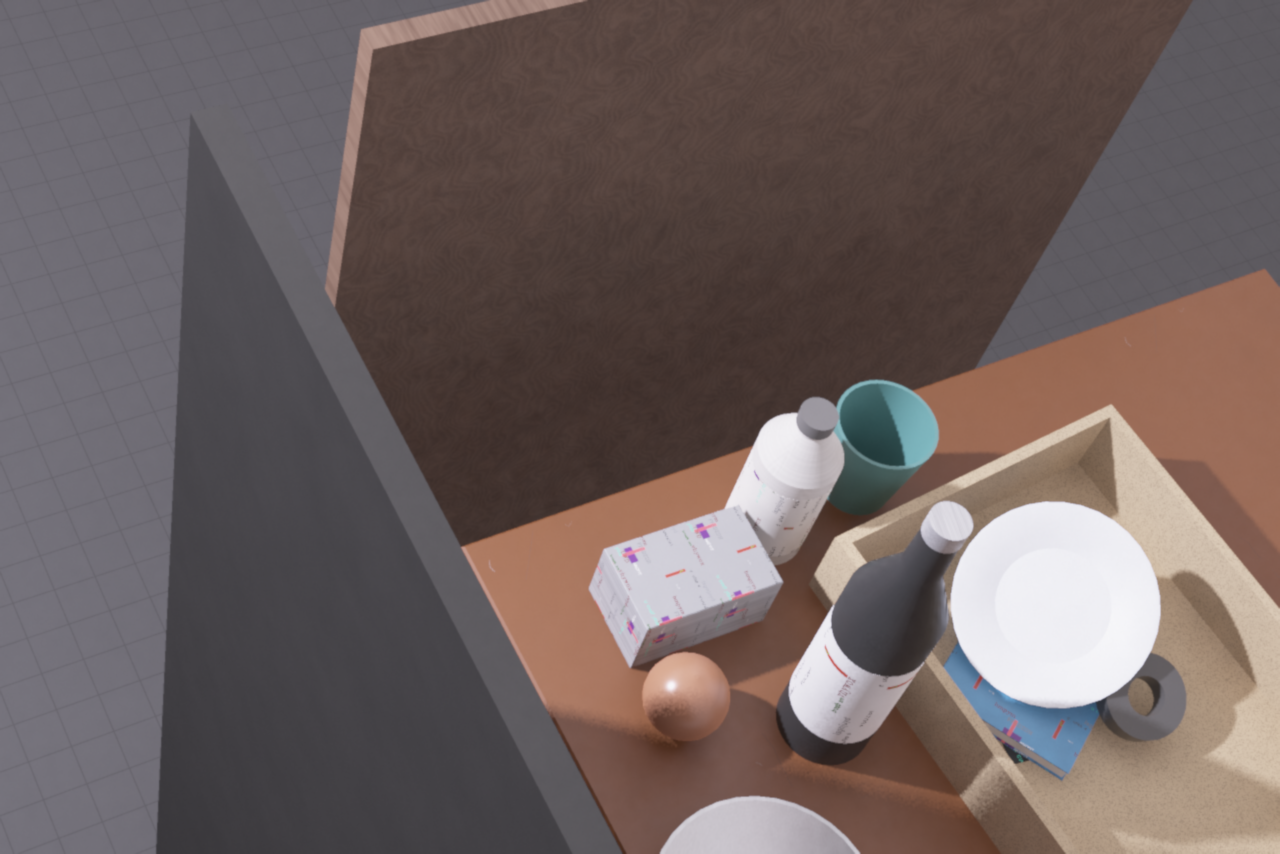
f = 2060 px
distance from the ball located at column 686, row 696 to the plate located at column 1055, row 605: 0.33 m.
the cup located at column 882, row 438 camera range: 1.72 m.
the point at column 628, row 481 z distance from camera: 2.25 m.
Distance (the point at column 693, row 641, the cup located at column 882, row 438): 0.25 m.
